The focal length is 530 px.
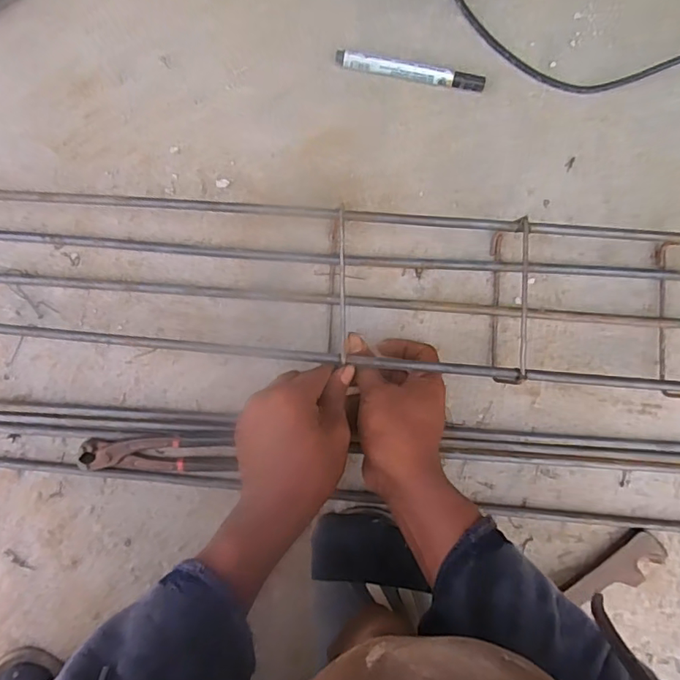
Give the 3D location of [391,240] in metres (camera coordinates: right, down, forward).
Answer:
(0.051, -0.098, 0.525)

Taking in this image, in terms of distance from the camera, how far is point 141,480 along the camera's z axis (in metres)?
0.530

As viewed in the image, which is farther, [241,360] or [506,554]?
[241,360]

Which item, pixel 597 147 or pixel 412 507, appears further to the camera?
pixel 597 147

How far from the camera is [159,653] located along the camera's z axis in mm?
309

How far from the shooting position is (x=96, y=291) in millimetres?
529

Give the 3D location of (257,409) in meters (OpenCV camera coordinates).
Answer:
(-0.061, 0.051, 0.393)

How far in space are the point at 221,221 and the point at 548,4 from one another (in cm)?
38.5

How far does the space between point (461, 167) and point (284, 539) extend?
38.0 centimetres

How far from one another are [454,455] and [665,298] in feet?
0.833

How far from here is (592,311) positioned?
0.525 meters

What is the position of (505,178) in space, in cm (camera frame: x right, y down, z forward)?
(16.3, -15.9, 52.4)

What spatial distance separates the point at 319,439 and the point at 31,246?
361 mm

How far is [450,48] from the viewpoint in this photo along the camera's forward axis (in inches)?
20.49

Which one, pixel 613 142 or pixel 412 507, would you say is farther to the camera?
pixel 613 142

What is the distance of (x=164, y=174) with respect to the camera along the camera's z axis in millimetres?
529

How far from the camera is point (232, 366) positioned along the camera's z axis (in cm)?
53.1

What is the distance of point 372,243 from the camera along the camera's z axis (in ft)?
1.717

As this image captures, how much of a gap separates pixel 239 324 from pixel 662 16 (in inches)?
20.12

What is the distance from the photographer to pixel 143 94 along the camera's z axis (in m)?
0.532

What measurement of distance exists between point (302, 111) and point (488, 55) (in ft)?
0.621
